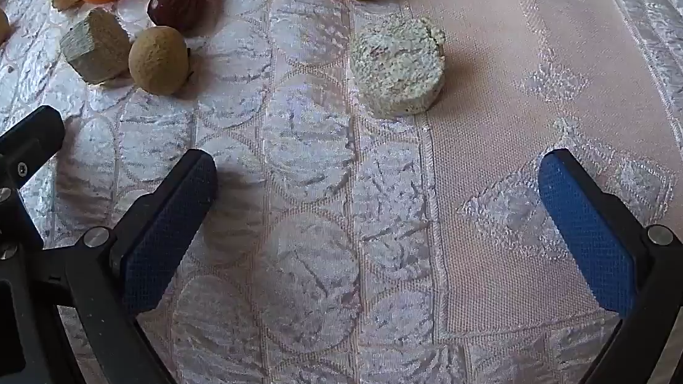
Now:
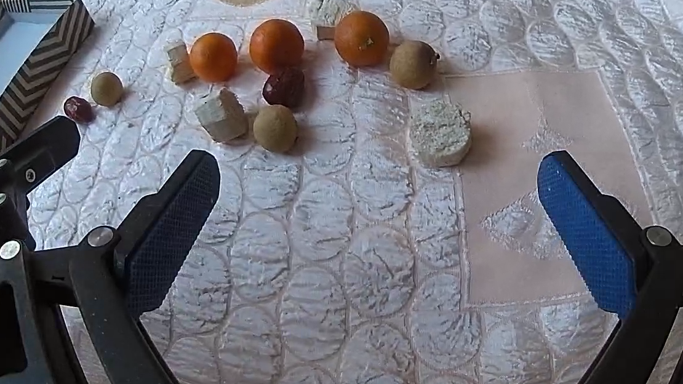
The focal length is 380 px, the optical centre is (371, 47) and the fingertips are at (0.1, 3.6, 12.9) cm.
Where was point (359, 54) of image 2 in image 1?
out of view
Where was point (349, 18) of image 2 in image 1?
out of view
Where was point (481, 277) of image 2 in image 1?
[464, 293]
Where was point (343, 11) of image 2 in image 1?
out of view
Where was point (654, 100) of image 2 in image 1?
[679, 33]
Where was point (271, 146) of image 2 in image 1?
[150, 85]
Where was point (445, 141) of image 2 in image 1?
[406, 77]
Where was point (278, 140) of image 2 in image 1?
[158, 76]
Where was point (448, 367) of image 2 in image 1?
out of view
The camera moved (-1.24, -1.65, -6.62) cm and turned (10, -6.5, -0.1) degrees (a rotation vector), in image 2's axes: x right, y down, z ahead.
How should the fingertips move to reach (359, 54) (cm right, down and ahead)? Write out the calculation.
Same point in image 1: out of view, so can't triangulate
Depth by eye ≈ 22.0 cm
Right of the camera = (x - centre x) × depth / focal length = (359 - 371) × 22.0 / 380 = -0.7 cm
Down from the camera = (y - centre y) × depth / focal length = (54 - 47) × 22.0 / 380 = 0.4 cm
From the fingertips = (right, down, depth) - fingertips = (-0.7, 0.4, 22.0) - (0.1, 3.6, 12.9) = (-0.8, -3.2, 9.1) cm
Is that point where the fingertips would close? no
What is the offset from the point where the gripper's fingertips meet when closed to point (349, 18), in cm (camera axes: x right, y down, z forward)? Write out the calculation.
Same point in image 1: out of view, so can't triangulate
Depth by eye ≈ 22.4 cm
Right of the camera = (x - centre x) × depth / focal length = (349 - 371) × 22.4 / 380 = -1.3 cm
Down from the camera = (y - centre y) × depth / focal length = (18 - 47) × 22.4 / 380 = -1.7 cm
From the fingertips = (right, down, depth) - fingertips = (-1.3, -1.7, 22.4) - (0.1, 3.6, 12.9) = (-1.4, -5.3, 9.5) cm
Is that point where the fingertips would close? no
